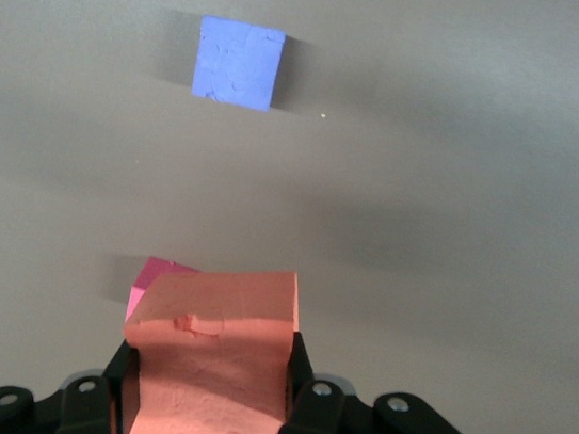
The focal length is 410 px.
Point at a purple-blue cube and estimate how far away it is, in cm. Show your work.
Location: (239, 53)
Edge pixels: (228, 102), (245, 24)
Size in the image = sqrt((245 - 228)^2 + (102 - 24)^2) = 80 px
Actual size ≈ 5.7 cm
Distance = focal length * actual size / size in the image = 410 * 5.7 / 80 = 29.2 cm
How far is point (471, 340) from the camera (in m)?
0.453
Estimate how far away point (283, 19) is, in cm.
34.5
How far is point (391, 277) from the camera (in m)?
0.431
